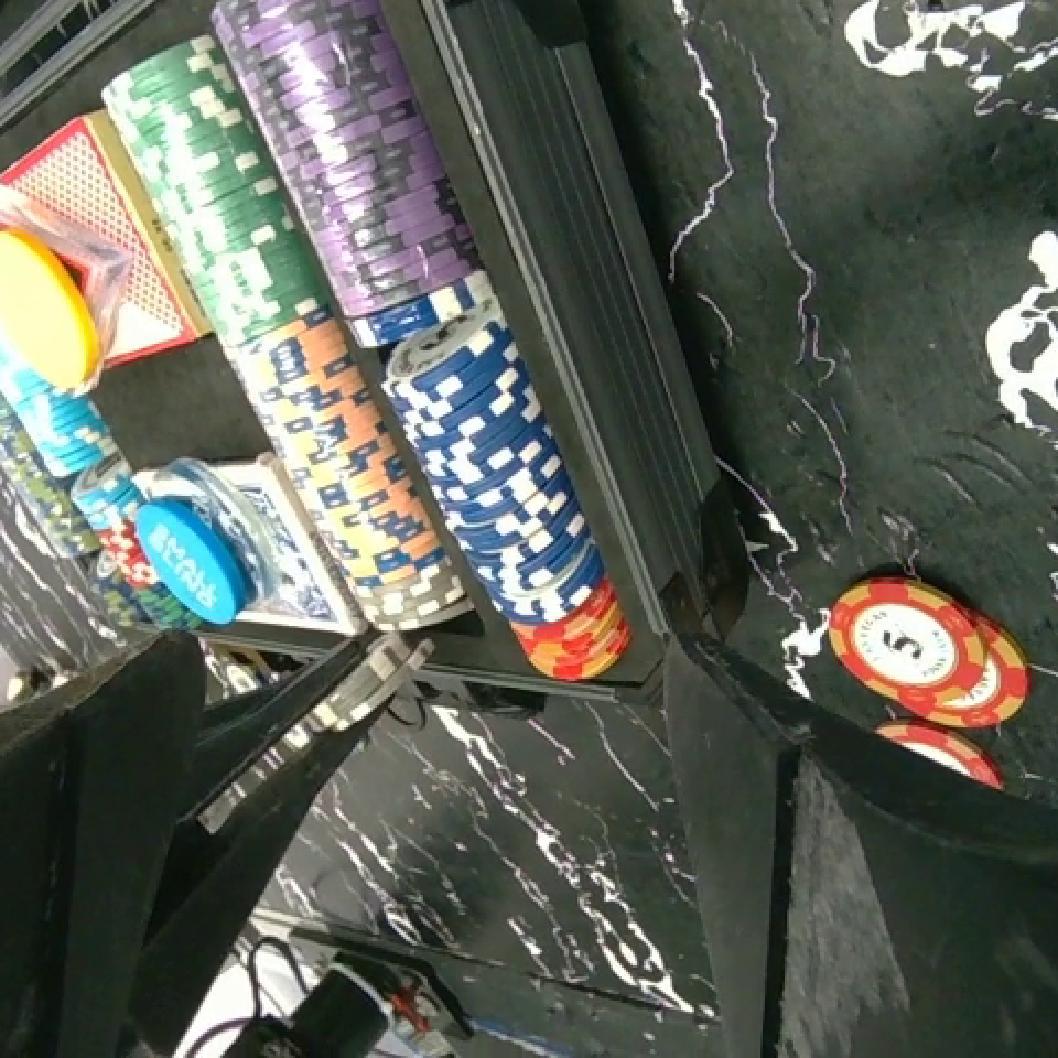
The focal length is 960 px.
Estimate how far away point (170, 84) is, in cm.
21.9
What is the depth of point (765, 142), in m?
0.208
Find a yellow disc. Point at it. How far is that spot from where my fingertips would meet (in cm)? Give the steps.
Where the fingertips would meet: at (427, 652), depth ≈ 14.9 cm
Yellow disc: at (38, 303), depth ≈ 28.7 cm
Forward = object depth - fingertip depth = 28.7 - 14.9 = 13.8 cm
Right of the fingertips ≈ -12.5 cm
Down from the fingertips ≈ -8.9 cm
Total distance = √(forward² + right² + down²) = √(13.8² + (-12.5)² + (-8.9)²) = 20.6 cm
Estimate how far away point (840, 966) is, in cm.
7.8
